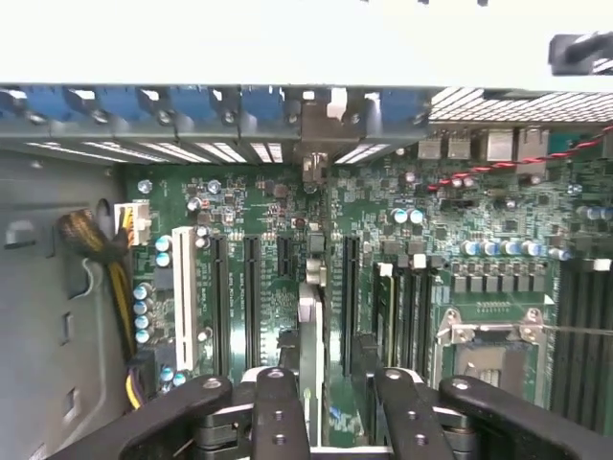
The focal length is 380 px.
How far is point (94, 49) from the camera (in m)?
0.079
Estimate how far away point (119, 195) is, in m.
0.229
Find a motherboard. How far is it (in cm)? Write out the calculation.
Position in the image: (439, 254)
Edge pixels: (135, 303), (603, 280)
Span in pixels = sqrt((603 - 135)**2 + (303 - 280)**2) = 469 px
Actual span ~ 30.0 cm
Distance = focal length * actual span / span in pixels = 380 * 30.0 / 469 = 24.3 cm
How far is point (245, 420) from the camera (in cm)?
9.5
